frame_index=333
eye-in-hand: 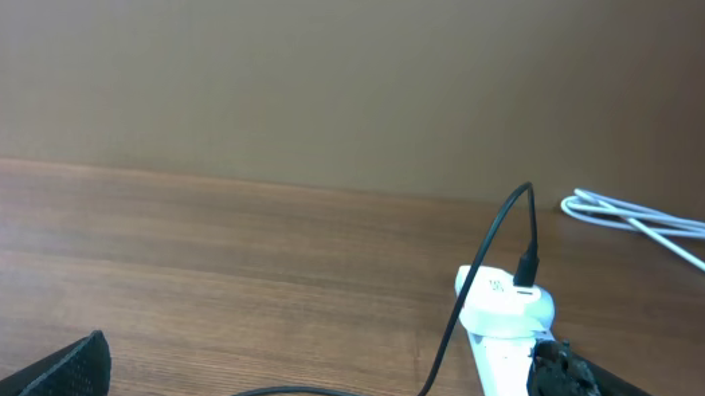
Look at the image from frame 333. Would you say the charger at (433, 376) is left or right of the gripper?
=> right
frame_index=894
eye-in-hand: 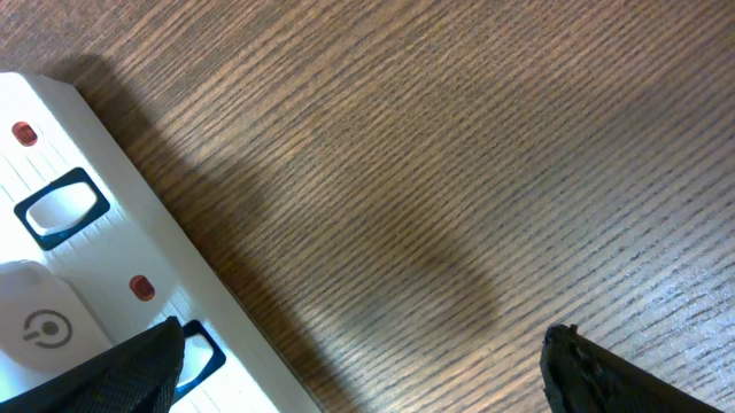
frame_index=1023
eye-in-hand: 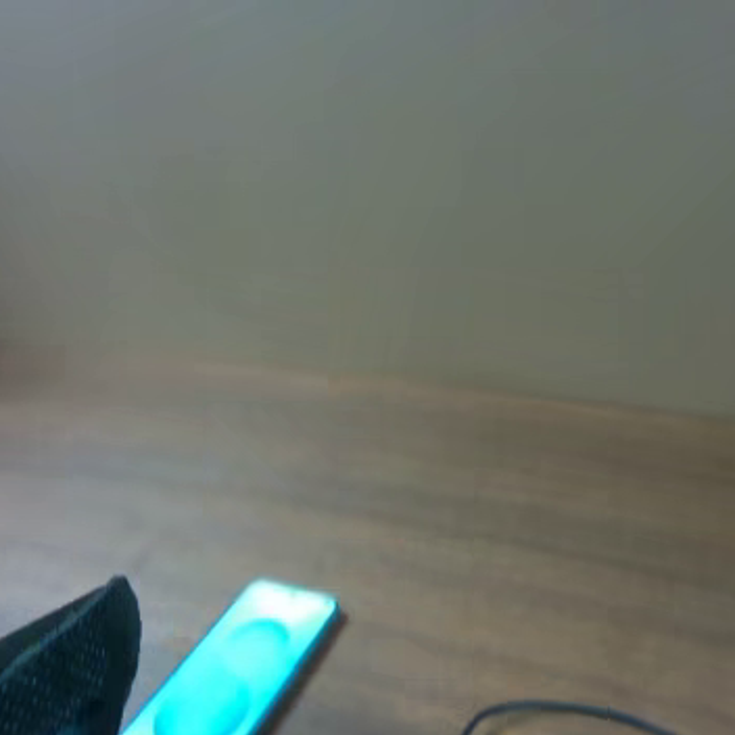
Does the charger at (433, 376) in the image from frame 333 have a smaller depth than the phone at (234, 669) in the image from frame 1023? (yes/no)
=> yes
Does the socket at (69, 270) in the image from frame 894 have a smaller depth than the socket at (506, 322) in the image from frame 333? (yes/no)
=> yes
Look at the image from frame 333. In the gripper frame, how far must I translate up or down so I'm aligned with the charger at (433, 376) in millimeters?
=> 190 mm down
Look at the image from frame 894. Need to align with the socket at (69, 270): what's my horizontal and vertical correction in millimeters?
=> 80 mm to the left, 13 mm up
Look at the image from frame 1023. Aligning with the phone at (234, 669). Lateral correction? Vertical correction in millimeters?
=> 135 mm to the left, 244 mm down
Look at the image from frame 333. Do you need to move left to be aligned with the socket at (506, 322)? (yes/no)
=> no
